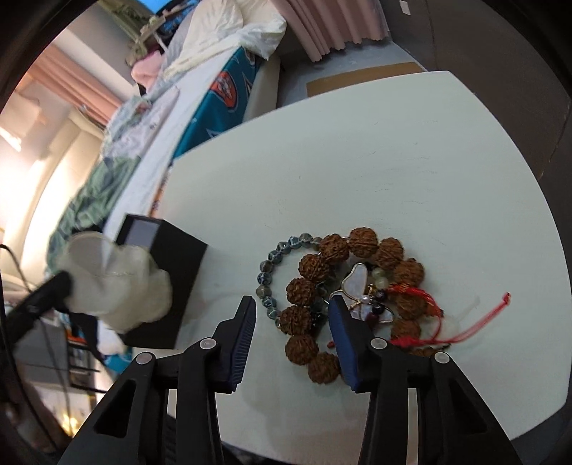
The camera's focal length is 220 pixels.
Estimate the distance from the camera to the spot at pixel (418, 140). Answer: 6 in
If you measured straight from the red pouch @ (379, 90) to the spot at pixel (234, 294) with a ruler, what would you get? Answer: Not found
Is the box @ (179, 272) less than 4 in out from the lens? Return a boolean. Answer: False
Point to the white butterfly pendant, then give the depth in inches. Answer: (358, 283), 5 in
